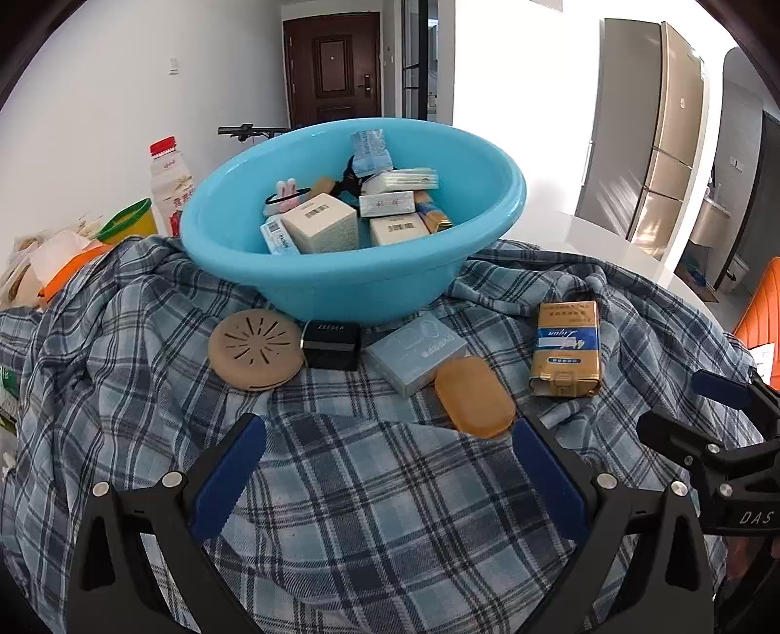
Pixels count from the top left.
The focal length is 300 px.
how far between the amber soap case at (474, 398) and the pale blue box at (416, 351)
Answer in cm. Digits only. 5.3
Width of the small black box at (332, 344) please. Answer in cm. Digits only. 4.4
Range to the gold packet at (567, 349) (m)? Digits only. 0.193
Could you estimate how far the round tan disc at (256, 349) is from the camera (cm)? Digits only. 21.3
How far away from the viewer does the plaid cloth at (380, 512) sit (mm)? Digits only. 147
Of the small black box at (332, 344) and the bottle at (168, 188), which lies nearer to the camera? small black box
